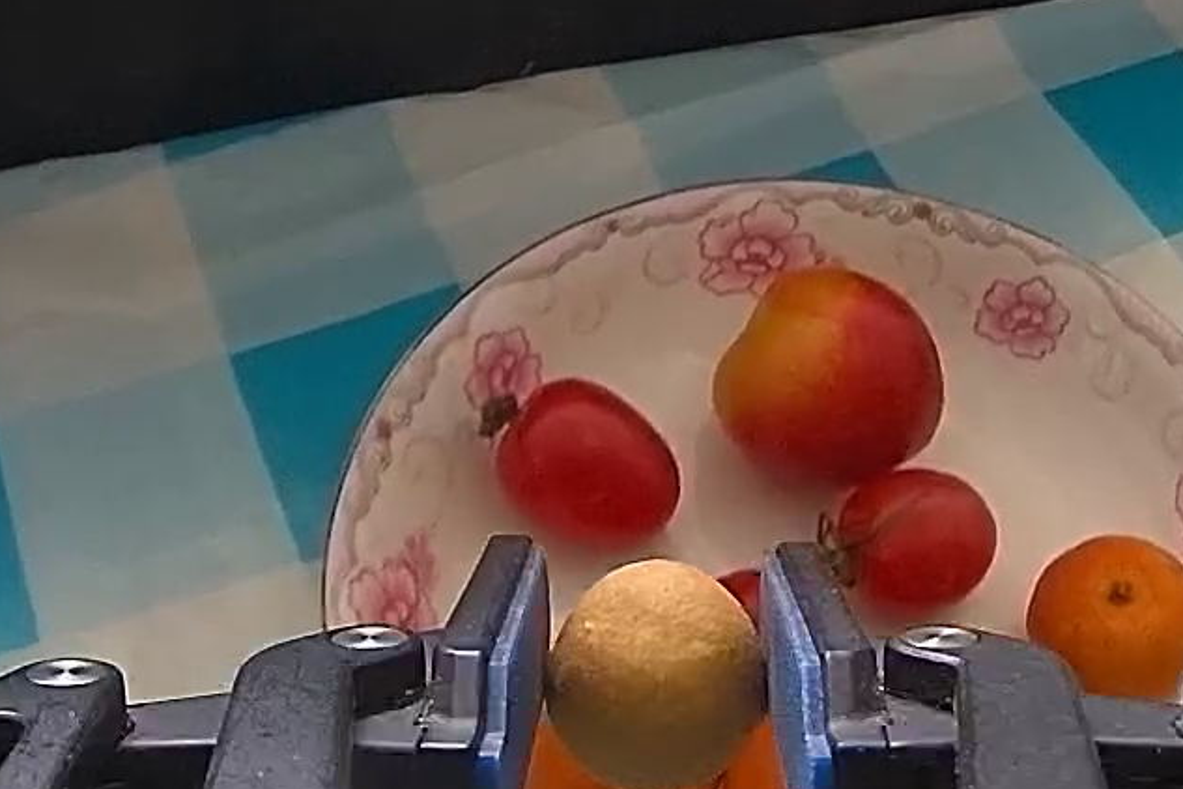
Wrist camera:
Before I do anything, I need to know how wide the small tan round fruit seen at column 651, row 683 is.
Around 2.2 cm
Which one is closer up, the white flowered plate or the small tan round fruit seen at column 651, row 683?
The small tan round fruit
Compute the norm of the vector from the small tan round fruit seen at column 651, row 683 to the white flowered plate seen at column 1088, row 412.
Around 17.5 cm
